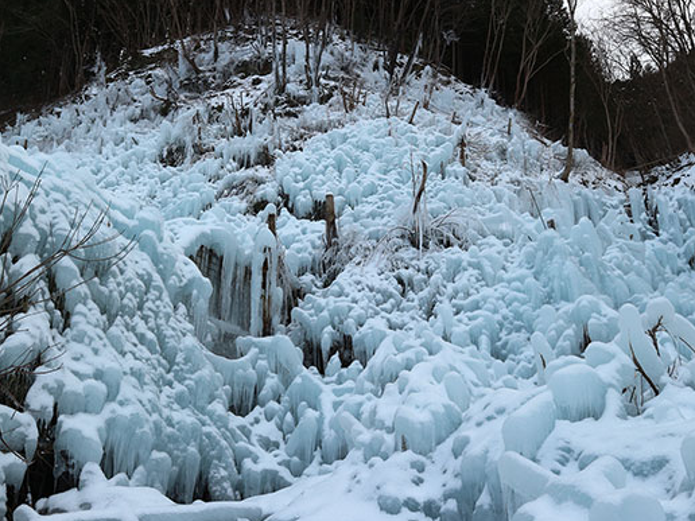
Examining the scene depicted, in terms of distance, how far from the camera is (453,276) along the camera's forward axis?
617 centimetres

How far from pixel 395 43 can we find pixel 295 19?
3267 mm

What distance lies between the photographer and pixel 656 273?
6373 mm

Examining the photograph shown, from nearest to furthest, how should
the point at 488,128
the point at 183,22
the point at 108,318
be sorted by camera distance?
the point at 108,318 < the point at 488,128 < the point at 183,22

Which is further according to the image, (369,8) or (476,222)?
(369,8)

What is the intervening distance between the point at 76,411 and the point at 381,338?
299 cm

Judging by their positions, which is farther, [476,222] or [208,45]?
[208,45]

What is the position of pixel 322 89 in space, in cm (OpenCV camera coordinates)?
(-53, -361, 1149)

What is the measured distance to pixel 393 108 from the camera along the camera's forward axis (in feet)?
34.4

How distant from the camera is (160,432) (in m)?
3.67

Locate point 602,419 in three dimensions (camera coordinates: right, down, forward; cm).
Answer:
(121, 76, 263)

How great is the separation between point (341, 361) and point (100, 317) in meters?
2.49

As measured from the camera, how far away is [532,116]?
1406 cm

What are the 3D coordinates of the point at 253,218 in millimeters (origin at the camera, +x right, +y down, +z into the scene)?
(-1271, -566, 7346)

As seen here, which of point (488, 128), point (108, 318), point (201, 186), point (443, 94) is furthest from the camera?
point (443, 94)

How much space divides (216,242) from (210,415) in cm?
198

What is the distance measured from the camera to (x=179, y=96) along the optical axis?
1208 cm

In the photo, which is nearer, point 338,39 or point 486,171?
point 486,171

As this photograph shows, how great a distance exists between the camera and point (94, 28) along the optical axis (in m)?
15.3

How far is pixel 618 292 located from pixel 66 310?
5199 millimetres

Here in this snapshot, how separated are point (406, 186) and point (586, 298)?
3323 mm

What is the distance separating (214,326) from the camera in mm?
5137

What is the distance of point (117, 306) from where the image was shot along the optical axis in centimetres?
394
